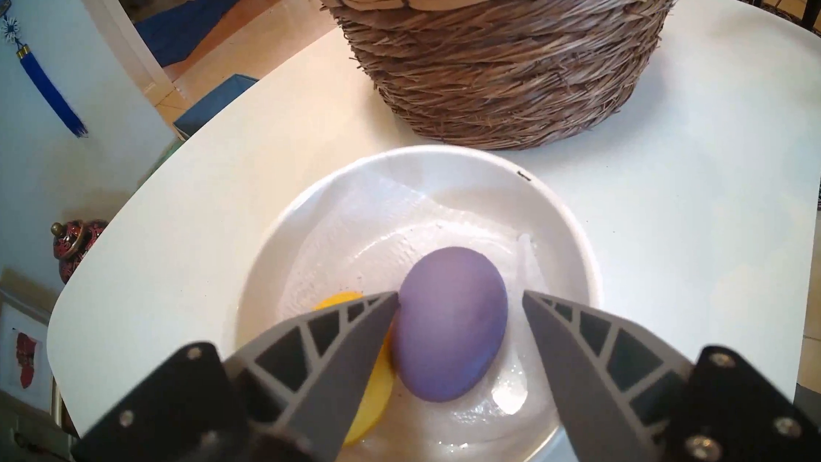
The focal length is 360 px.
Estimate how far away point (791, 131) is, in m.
0.209
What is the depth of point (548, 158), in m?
0.223
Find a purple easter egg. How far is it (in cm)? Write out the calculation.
Position in the image: (452, 333)
Edge pixels: (437, 402), (462, 247)
Apparent size = √((462 − 437)² + (402 − 247)²) = 157 px
True size ≈ 5.2 cm
Depth = focal length × true size / apparent size = 360 × 5.2 / 157 = 11.9 cm
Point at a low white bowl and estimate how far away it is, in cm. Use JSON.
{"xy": [551, 222], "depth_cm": 14.2}
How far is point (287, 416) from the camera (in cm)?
6.2
